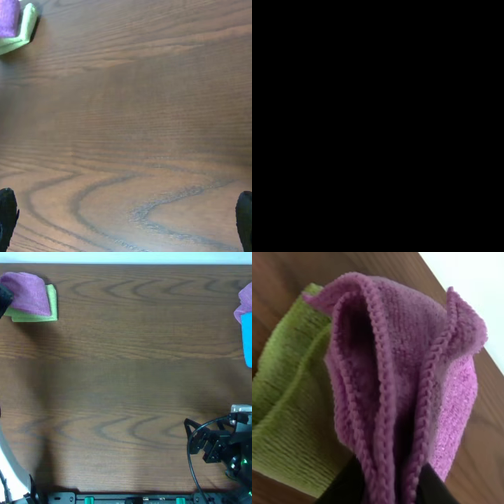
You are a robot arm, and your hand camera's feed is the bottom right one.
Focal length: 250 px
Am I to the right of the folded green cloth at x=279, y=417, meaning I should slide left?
yes
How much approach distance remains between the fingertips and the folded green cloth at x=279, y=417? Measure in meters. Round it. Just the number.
0.03
